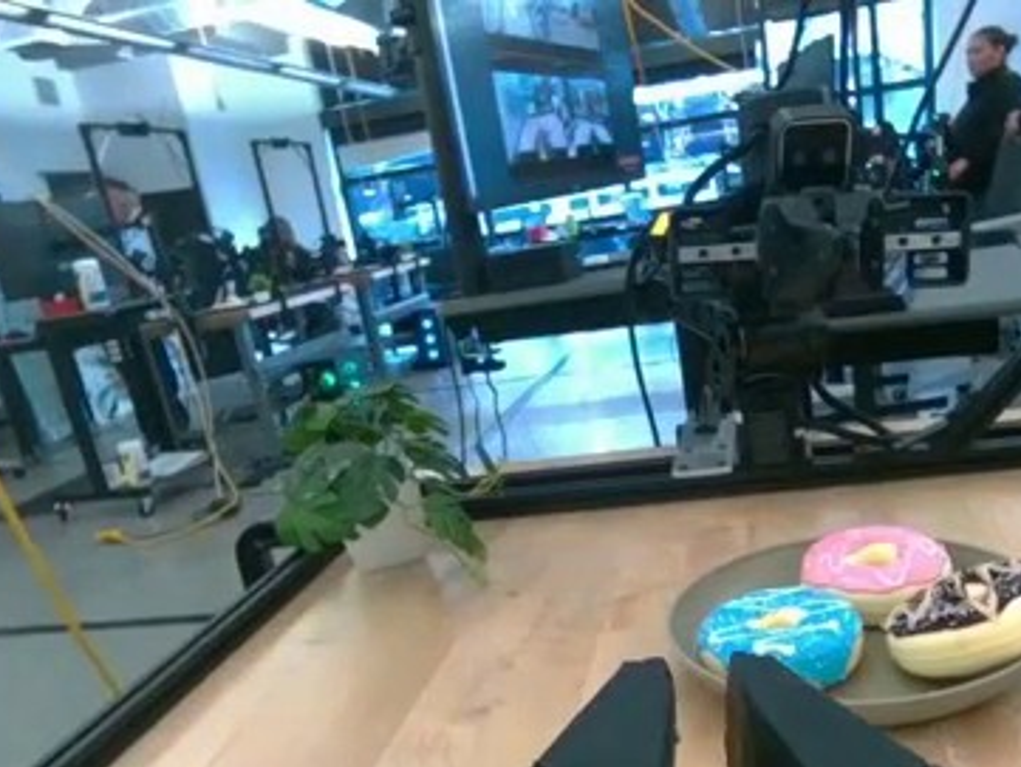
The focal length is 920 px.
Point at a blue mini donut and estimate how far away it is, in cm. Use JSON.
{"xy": [787, 624], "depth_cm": 45.8}
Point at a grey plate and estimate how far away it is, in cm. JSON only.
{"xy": [883, 691], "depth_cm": 43.5}
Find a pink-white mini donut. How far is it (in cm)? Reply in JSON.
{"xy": [875, 564], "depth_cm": 49.7}
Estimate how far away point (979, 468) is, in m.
0.73
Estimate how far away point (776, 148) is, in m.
0.57
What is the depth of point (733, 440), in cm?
79.2
